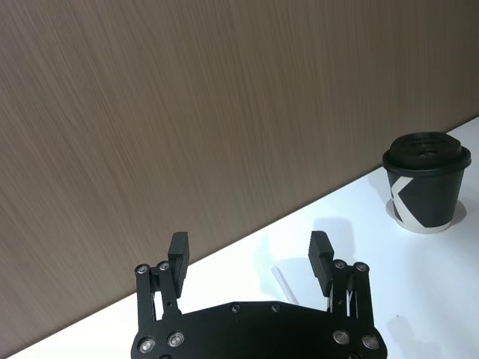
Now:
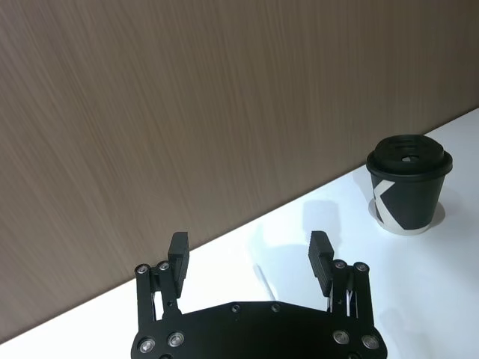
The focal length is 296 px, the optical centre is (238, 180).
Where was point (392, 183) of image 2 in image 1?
[410, 179]
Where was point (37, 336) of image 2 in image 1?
[59, 342]
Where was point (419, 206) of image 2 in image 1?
[439, 202]
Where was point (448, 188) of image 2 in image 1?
[468, 187]
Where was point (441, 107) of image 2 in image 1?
[453, 109]
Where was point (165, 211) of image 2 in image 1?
[183, 215]
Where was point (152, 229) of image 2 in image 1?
[170, 233]
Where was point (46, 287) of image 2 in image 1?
[67, 292]
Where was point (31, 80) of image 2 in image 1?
[57, 88]
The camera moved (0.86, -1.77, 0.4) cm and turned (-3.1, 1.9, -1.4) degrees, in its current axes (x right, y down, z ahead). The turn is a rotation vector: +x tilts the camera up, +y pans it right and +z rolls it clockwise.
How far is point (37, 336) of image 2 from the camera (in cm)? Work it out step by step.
Match in image 1: (59, 342)
Lens distortion: small
Without the rotation = (59, 342) rotated by (3.1, -1.9, 1.4) degrees = (47, 320)
Disparity in y = 320 − 336 = -16 px
Pixels from centre = 320 − 180 = 140 px
Depth = (focal length × move down − pixels from centre × move ahead) / disparity = (296 × (-1.77) − 140 × 0.4) / (-16) = (-523.92 − 56) / (-16) = -579.92 / (-16) = 36.2 cm
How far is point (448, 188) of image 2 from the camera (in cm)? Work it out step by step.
Match in image 1: (468, 187)
Lens distortion: small
Without the rotation = (468, 187) rotated by (3.1, -1.9, 1.4) degrees = (453, 176)
Disparity in y = 176 − 188 = -12 px
Pixels from centre = 176 − 180 = -4 px
Depth = (focal length × move down − pixels from centre × move ahead) / disparity = (296 × (-1.77) − (-4) × 0.4) / (-12) = (-523.92 − (-1.6)) / (-12) = -522.32 / (-12) = 43.5 cm
